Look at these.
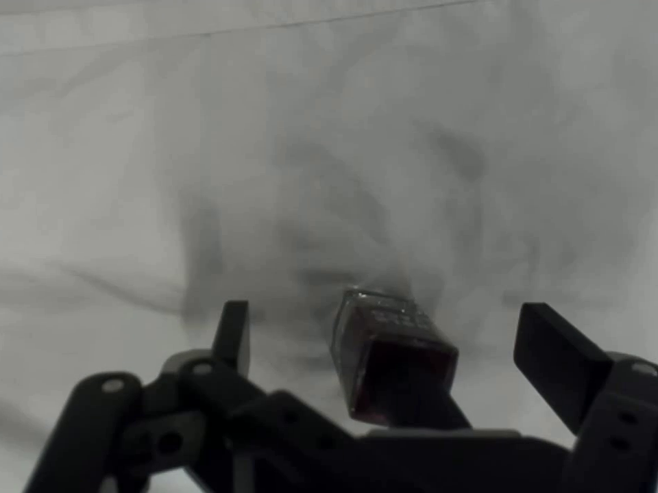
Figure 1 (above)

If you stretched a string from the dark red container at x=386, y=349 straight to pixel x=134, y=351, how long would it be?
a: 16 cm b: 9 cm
b: 9 cm
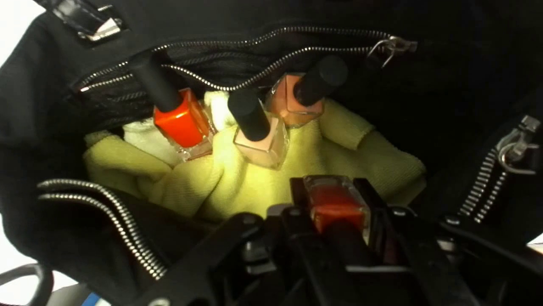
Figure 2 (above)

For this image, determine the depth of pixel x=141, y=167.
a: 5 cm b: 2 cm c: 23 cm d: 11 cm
c: 23 cm
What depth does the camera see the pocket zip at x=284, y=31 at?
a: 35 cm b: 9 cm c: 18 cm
c: 18 cm
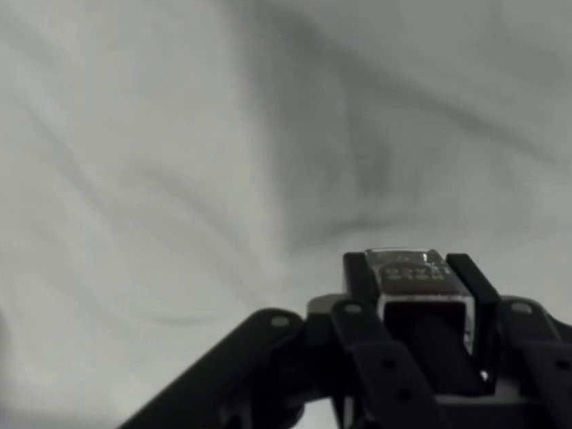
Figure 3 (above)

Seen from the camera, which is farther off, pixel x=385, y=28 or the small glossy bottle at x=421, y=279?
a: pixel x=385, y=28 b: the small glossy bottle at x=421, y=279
a: pixel x=385, y=28
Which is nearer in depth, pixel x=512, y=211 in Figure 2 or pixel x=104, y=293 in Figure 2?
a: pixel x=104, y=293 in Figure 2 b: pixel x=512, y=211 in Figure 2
b: pixel x=512, y=211 in Figure 2
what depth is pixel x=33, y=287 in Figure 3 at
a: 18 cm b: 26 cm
b: 26 cm
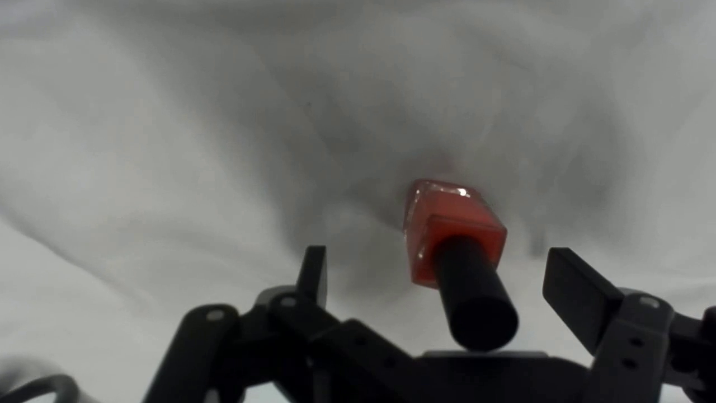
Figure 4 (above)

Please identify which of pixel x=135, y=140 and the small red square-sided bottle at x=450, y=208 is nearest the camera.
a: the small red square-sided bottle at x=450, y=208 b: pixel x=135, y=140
a: the small red square-sided bottle at x=450, y=208
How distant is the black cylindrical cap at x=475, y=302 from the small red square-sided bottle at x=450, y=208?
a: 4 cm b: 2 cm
a: 4 cm
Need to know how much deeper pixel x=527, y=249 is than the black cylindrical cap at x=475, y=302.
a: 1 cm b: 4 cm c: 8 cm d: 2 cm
c: 8 cm
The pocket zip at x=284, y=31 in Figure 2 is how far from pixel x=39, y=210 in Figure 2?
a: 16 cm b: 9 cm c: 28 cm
a: 16 cm
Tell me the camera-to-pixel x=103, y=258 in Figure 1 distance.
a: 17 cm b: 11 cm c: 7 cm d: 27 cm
a: 17 cm
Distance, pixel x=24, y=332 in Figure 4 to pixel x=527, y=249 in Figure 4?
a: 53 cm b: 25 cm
b: 25 cm
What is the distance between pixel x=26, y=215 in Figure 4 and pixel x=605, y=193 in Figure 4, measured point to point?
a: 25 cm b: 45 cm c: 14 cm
a: 25 cm
